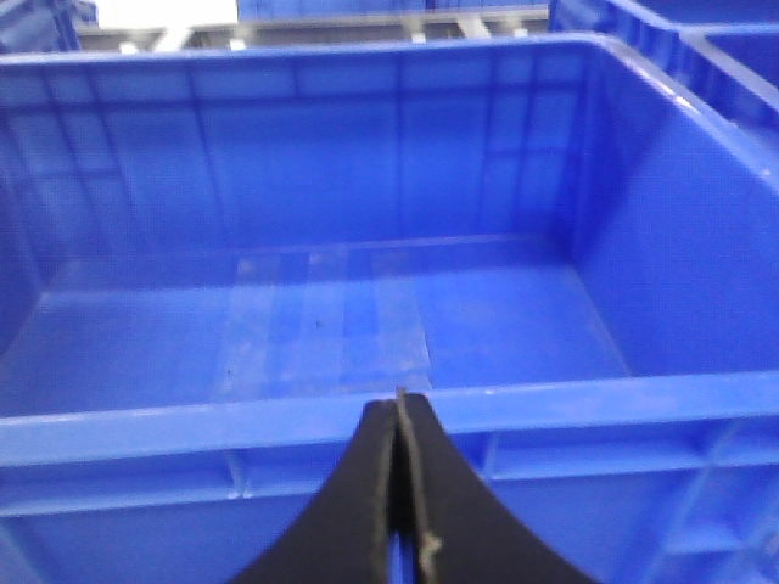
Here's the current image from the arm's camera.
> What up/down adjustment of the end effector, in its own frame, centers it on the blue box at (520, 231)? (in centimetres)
The gripper should go 5.7 centimetres down.
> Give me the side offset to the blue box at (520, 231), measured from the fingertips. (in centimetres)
Should be 10.2 centimetres to the right.
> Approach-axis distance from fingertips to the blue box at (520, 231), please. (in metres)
That'd be 0.346 metres.
